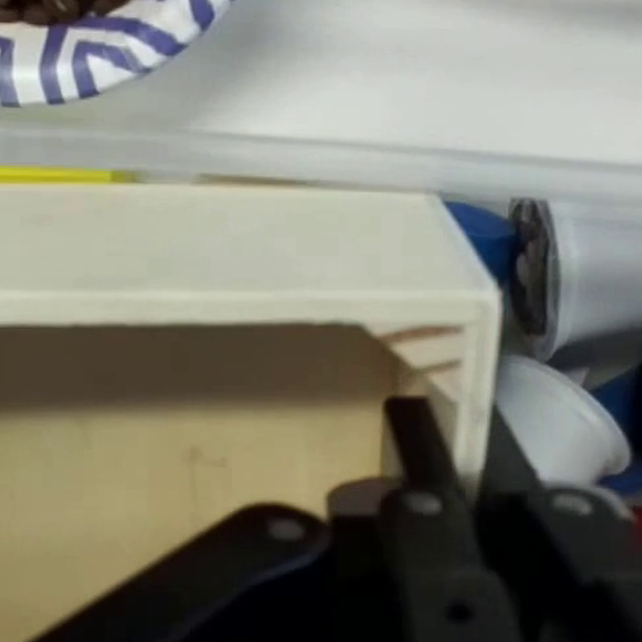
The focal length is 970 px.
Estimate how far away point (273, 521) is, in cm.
12.1
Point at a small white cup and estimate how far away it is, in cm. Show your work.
Position in the image: (621, 267)
Endpoints: (619, 207), (619, 334)
Span in the image = 334 - 207 = 127 px
Actual span: about 3.4 cm
Depth = focal length * actual span / span in the image = 970 * 3.4 / 127 = 26.0 cm
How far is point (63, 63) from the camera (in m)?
0.249
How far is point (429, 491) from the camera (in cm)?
13.2
